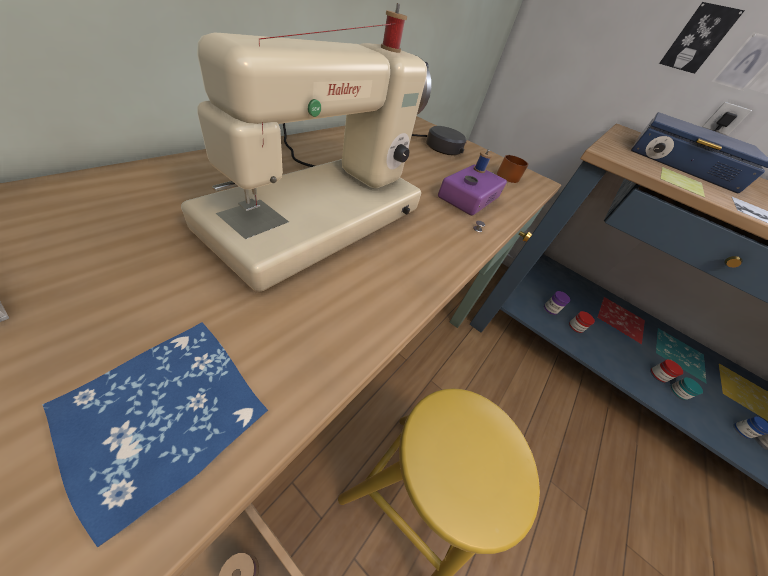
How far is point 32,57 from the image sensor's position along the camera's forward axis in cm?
39.2

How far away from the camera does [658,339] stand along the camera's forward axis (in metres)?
1.347

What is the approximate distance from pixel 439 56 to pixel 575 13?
0.643 metres

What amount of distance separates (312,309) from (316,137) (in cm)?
58.5

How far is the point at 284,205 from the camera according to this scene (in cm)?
45.1

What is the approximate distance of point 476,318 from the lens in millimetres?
1394

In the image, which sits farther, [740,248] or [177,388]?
[740,248]

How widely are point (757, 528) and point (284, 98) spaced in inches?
77.10

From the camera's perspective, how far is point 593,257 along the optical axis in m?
1.526

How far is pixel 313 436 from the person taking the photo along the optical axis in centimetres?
29.6

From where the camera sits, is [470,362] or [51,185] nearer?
[51,185]

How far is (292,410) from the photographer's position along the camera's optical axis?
297 mm

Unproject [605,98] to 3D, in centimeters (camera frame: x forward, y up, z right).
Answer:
(121.9, 79.8, 93.3)

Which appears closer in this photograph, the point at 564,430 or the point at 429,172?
the point at 429,172

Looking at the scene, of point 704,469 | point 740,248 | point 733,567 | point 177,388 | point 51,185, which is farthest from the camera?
point 704,469

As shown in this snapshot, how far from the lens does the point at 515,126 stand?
1.470m

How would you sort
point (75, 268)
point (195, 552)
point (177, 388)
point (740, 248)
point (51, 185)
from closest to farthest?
point (195, 552) < point (177, 388) < point (75, 268) < point (51, 185) < point (740, 248)

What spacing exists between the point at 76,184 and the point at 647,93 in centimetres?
177.5

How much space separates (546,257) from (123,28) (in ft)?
5.886

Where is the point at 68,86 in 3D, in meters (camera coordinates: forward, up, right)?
(0.430, 0.299, -0.469)

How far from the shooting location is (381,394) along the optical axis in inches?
43.62

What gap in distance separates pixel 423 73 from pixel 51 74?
53.5cm

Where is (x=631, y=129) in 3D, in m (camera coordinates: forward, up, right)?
(1.199, 0.657, 1.026)
